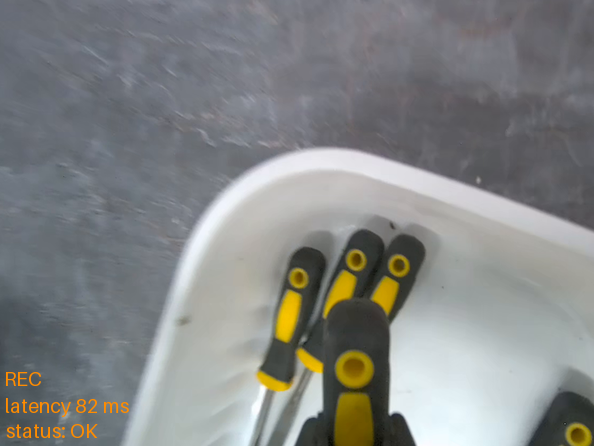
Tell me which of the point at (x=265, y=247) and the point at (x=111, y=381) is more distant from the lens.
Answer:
the point at (x=111, y=381)
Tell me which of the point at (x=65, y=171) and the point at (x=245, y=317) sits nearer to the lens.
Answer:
the point at (x=245, y=317)
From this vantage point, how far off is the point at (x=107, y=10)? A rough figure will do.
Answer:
22 centimetres
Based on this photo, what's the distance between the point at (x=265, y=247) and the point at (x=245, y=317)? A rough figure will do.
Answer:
3 centimetres
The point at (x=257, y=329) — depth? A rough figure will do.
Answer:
16 centimetres
